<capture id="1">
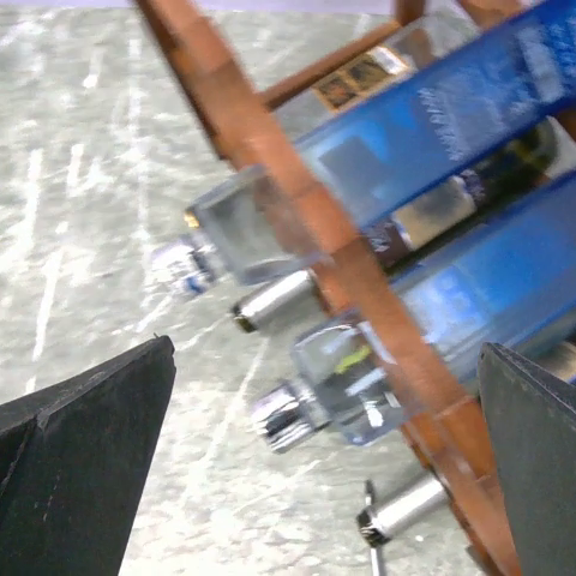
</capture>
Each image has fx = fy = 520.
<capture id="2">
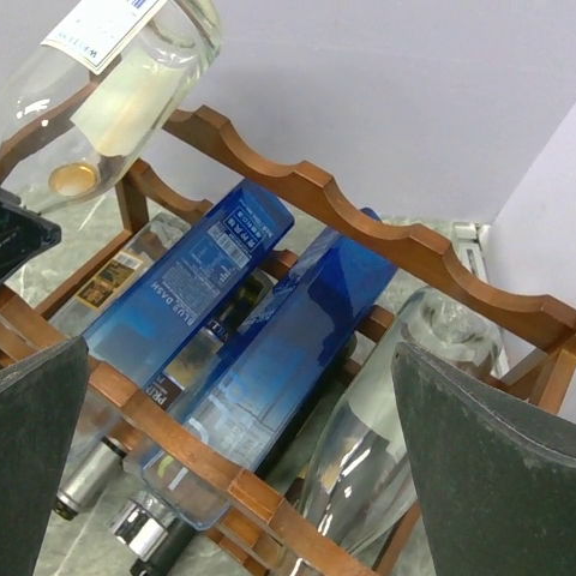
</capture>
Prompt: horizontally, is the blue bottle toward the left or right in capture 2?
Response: left

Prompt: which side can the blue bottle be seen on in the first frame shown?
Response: right

